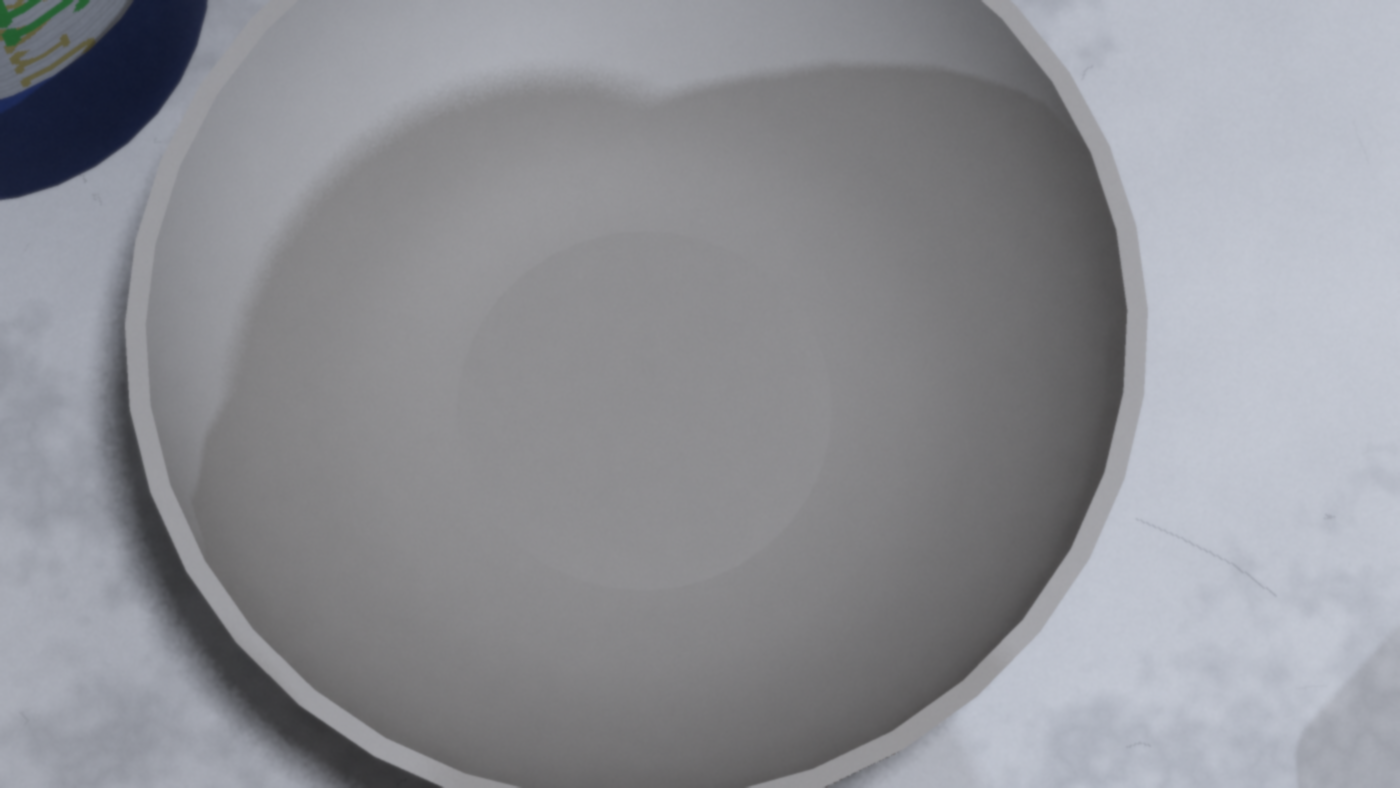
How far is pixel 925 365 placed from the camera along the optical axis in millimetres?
615

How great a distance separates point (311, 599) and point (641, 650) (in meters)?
0.052

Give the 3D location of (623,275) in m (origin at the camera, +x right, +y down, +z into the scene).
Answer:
(-0.012, -0.019, 0.624)

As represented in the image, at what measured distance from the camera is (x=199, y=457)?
0.585 metres

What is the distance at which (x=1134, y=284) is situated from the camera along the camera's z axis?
0.574m

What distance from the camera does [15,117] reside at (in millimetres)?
603

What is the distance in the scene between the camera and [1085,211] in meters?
0.588

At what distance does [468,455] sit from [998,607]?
9.0 centimetres

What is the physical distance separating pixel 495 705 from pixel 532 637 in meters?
0.017

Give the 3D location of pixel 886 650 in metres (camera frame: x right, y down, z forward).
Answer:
(0.028, 0.038, 0.592)

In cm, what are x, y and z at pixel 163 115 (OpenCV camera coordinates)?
(-8.6, -4.5, 63.7)

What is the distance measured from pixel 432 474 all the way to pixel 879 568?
0.071 meters

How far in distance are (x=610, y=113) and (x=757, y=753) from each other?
0.109 m

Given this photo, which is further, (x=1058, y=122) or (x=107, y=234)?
(x=107, y=234)

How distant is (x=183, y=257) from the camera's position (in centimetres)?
58.9

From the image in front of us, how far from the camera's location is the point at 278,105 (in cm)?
60.0

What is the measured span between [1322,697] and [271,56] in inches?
7.37

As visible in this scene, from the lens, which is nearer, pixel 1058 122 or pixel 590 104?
pixel 1058 122

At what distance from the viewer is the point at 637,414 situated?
0.617 m

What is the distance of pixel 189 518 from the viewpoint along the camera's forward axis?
56.9 centimetres
